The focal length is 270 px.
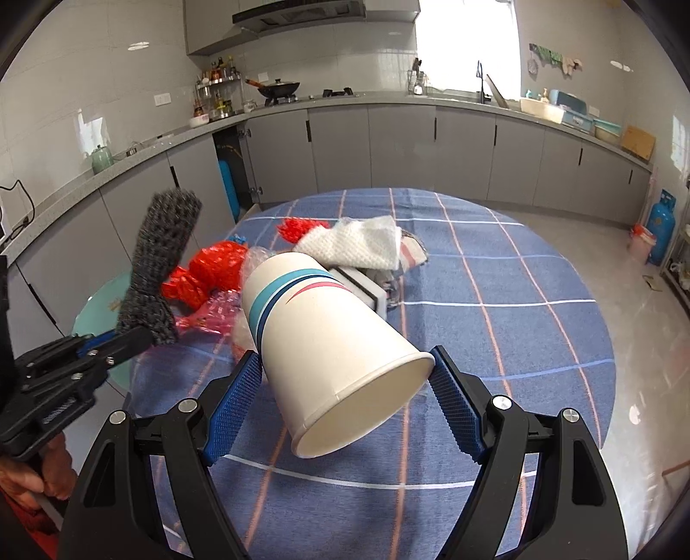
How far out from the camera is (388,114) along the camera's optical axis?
1404mm

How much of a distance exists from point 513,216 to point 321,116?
1512 mm

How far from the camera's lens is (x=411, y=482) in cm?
13.6

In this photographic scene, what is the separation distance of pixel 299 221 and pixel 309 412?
0.26 meters

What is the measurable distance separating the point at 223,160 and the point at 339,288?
2.00 m

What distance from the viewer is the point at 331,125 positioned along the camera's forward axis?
1.49m

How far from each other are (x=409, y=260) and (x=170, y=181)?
1138 mm

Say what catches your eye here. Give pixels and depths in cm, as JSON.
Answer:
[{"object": "blue checked tablecloth", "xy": [496, 336], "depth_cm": 22.6}, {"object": "white paper cup", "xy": [328, 336], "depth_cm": 8.8}, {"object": "white paper towel", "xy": [358, 246], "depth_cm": 24.1}, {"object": "sponge", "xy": [367, 289], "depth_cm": 22.1}]

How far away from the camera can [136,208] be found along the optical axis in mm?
756

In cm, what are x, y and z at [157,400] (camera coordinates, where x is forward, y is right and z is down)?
(18.5, -17.0, 10.9)

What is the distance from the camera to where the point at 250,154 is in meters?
1.65

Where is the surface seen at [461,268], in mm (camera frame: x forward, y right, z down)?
(313, 152, -19)

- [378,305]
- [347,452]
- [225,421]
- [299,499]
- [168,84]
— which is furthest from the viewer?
[168,84]

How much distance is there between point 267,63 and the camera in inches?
62.76

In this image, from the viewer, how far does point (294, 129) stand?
152.1 centimetres

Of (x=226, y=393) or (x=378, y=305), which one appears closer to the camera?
(x=226, y=393)

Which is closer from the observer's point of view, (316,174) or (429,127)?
(429,127)

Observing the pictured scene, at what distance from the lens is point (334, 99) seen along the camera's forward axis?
53.92 inches
